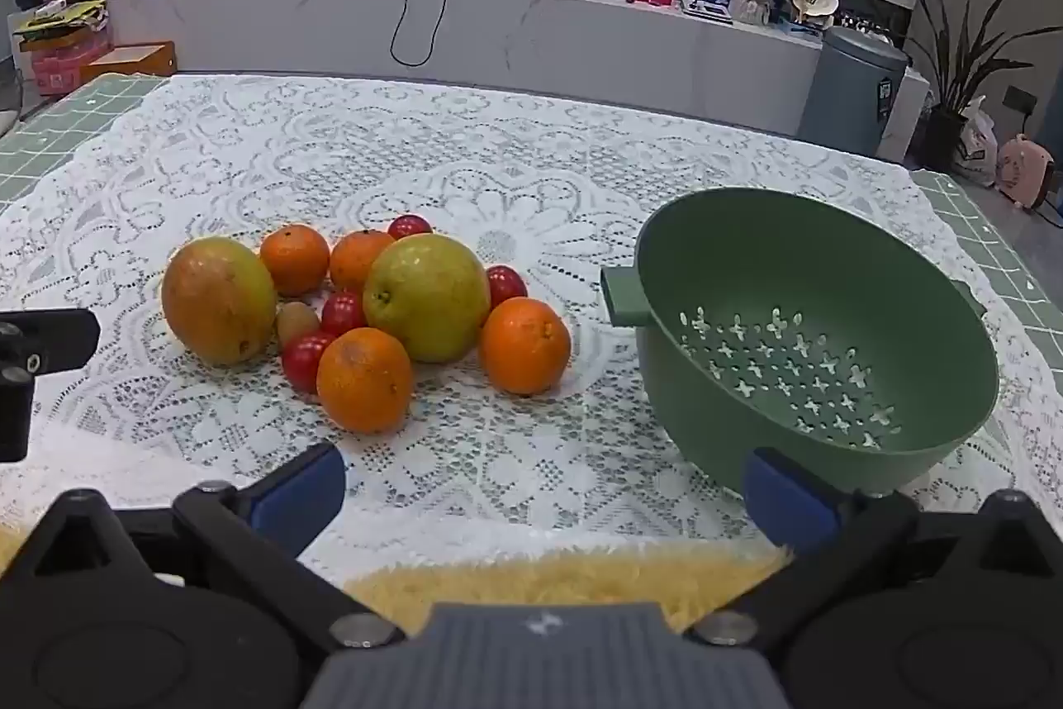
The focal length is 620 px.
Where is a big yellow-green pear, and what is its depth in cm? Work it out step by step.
Position in the image: (427, 295)
Opposite edges: (379, 255), (479, 336)
Size in the image = sqrt((479 - 379)^2 + (336 - 255)^2) = 129 px
Real size ≈ 6.4 cm
Distance from the camera = focal length * real size / size in the image = 620 * 6.4 / 129 = 30.8 cm
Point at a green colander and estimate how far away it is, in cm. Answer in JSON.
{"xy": [816, 326], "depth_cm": 36.7}
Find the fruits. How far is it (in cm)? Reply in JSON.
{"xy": [374, 308], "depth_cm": 28.8}
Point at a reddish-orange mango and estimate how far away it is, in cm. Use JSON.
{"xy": [217, 299], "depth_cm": 27.5}
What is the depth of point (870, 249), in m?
0.338
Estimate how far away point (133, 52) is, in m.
1.637
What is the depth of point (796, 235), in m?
0.354
